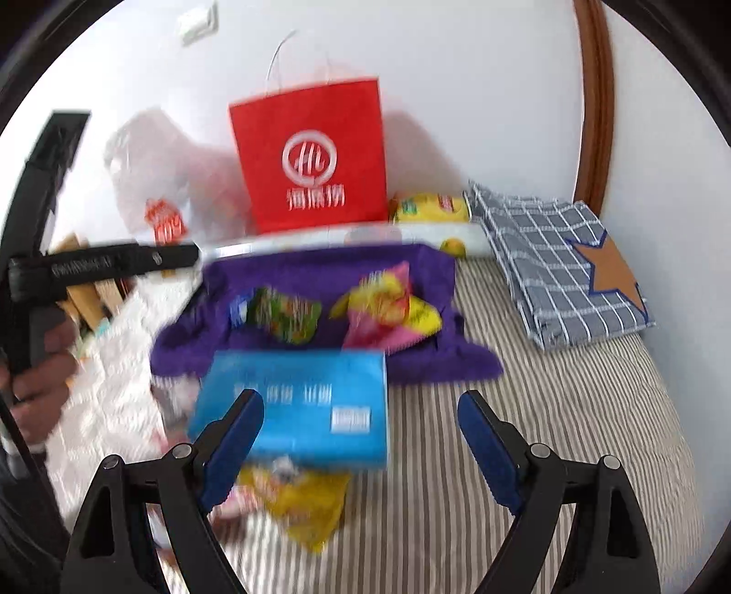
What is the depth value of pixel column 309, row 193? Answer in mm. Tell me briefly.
Pixel column 309, row 193 sits 404 millimetres from the camera.
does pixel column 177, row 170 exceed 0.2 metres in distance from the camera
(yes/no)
yes
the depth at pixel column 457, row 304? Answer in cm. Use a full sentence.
The range from the camera to pixel column 457, row 304 is 34.1 centimetres.
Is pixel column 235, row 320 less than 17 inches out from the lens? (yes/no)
yes
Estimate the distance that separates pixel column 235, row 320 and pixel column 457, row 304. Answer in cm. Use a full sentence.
The segment joining pixel column 235, row 320 and pixel column 457, row 304 has a length of 27.7 centimetres.
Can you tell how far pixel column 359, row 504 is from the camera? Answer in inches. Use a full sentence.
From where the picture was taken, pixel column 359, row 504 is about 7.2 inches away.
